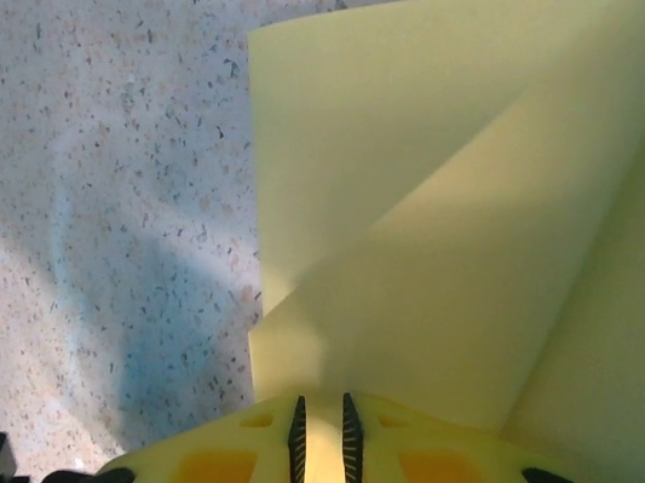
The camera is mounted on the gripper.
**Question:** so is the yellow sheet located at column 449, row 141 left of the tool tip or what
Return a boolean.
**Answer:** False

